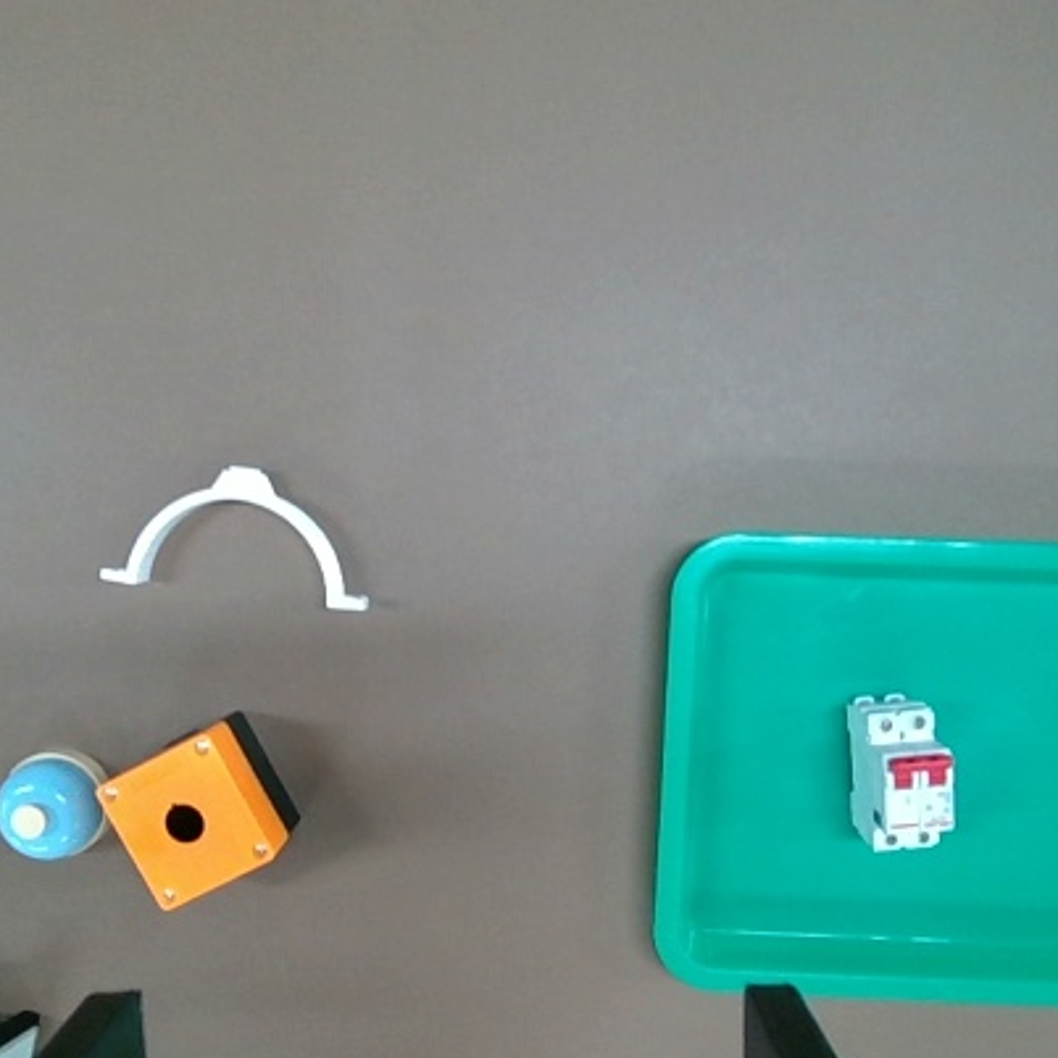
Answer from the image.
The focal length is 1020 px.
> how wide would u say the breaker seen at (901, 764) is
5.2 cm
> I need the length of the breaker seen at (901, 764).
8.2 cm
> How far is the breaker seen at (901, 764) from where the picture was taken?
51.9 cm
